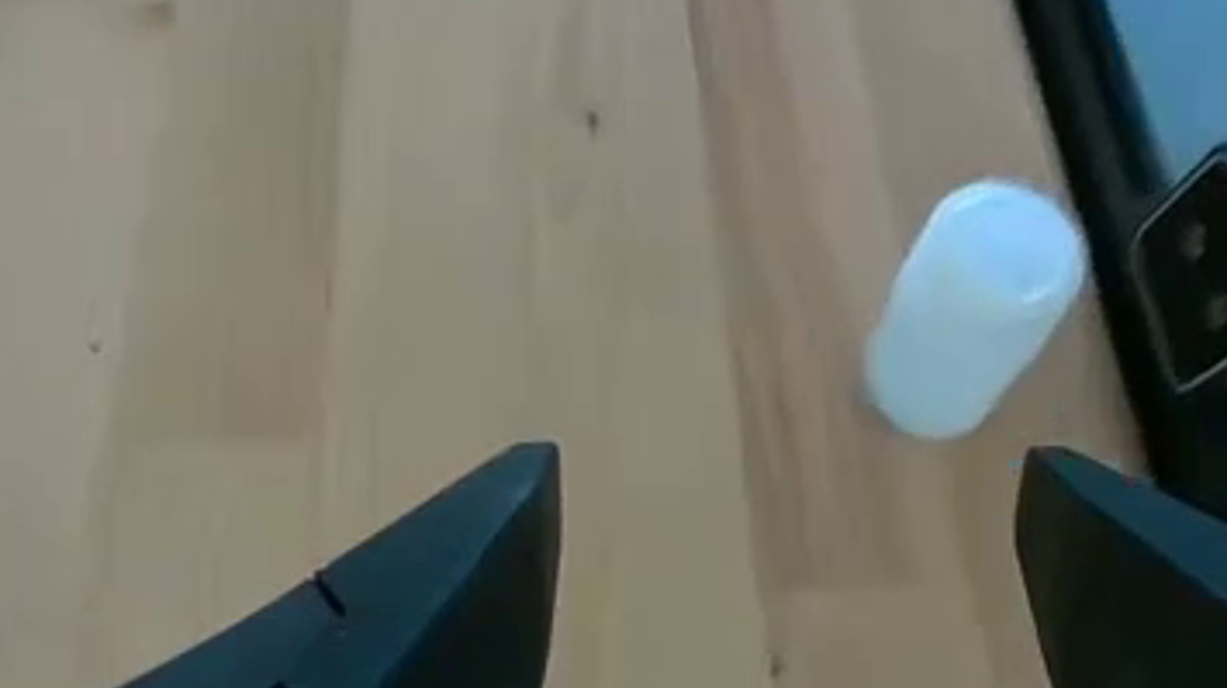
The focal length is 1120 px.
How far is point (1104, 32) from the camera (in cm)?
32.4
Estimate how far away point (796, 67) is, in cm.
31.3
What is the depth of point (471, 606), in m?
0.079
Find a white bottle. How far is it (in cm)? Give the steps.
Location: (990, 285)
Edges: (901, 270), (1038, 351)
Span in pixels = sqrt((1038 - 901)**2 + (351 - 270)**2) = 159 px
Actual span ~ 3.1 cm
Distance from the camera = focal length * actual span / span in pixels = 1120 * 3.1 / 159 = 21.8 cm
